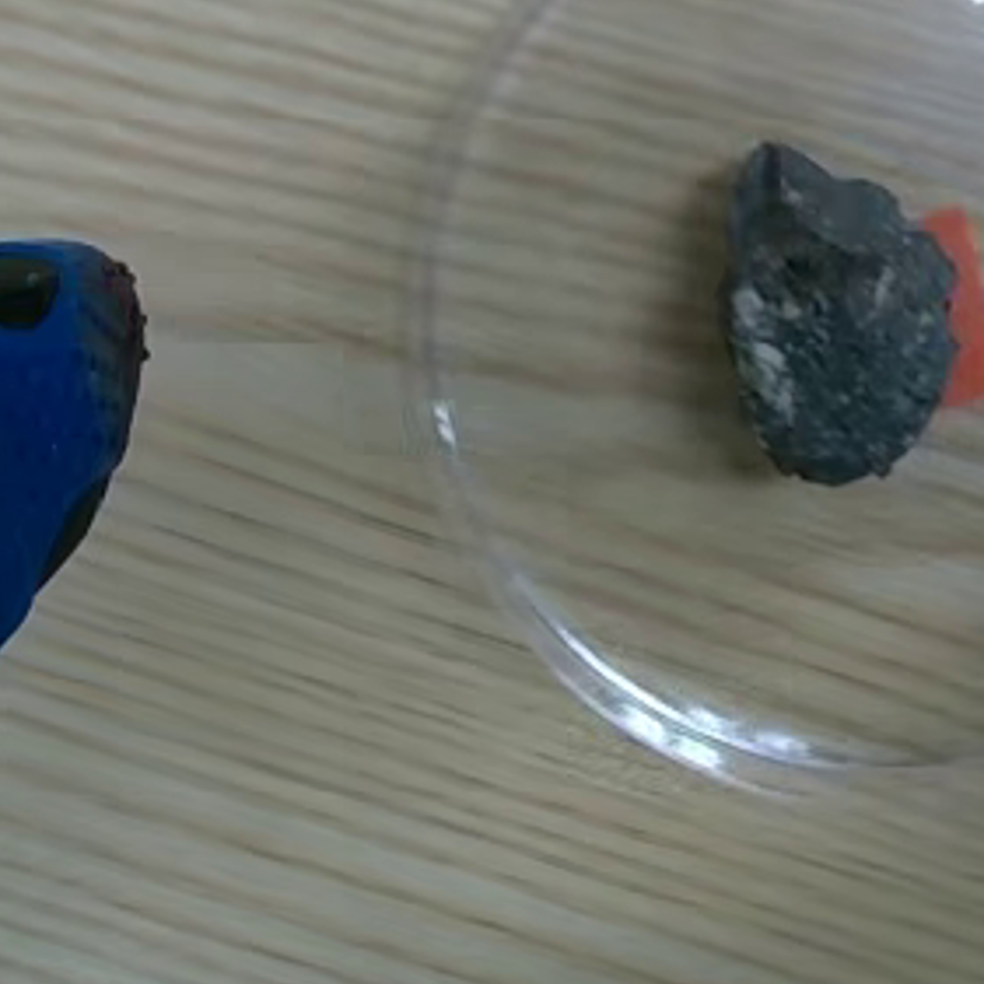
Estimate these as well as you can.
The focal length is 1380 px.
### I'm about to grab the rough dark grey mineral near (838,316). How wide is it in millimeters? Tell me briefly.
I'd estimate 19 millimeters.

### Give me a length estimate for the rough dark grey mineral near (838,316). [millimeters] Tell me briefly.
28 millimeters, roughly.

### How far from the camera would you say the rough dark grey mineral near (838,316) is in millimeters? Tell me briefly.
That's 119 millimeters.

